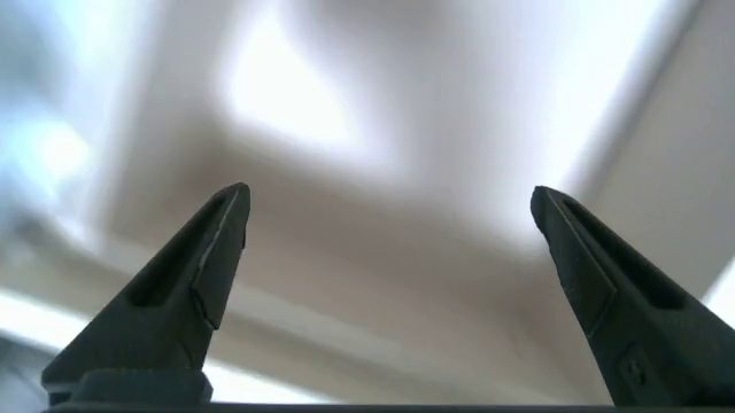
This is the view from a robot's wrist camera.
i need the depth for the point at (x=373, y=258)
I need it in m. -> The depth is 0.360 meters.
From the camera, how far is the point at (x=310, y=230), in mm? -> 351 millimeters or so.
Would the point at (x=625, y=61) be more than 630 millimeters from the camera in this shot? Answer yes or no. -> no
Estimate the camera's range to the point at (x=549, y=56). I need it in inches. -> The camera is 12.3 inches from the point at (x=549, y=56).
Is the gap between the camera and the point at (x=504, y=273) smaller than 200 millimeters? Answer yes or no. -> no
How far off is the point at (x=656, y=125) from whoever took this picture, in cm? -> 28.2 centimeters or so.
